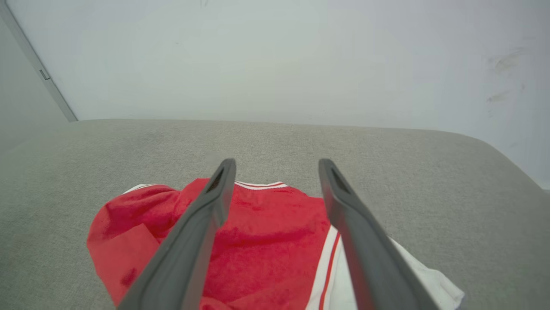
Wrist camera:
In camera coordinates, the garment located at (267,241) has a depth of 229 mm.
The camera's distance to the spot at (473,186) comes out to 291 mm.
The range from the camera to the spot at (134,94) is 695 mm.
